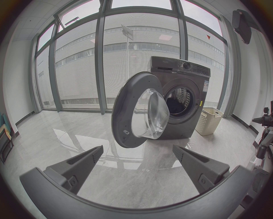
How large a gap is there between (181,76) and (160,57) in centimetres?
22.7

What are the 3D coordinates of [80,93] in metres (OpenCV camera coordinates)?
(-1.232, -0.346, 1.377)

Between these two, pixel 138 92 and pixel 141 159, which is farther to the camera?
pixel 141 159

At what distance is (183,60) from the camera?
1.497ft

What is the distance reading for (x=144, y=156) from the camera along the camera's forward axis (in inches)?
24.26

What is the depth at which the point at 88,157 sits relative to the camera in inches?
2.43

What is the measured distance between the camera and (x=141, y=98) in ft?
1.052

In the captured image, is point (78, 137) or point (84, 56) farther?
point (84, 56)

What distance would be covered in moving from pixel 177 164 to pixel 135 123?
60.6cm

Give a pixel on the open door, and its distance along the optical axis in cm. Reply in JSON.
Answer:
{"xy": [136, 111], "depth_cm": 31.4}

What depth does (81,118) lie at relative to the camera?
4.004 ft

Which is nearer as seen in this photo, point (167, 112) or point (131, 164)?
point (167, 112)

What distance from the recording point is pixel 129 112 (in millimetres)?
290

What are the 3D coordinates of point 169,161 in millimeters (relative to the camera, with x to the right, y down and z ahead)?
(300, 478, 547)

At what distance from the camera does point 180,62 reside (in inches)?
18.16

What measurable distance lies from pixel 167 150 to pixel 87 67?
6.059 feet

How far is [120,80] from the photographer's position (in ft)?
4.157

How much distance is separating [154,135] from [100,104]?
1258 mm
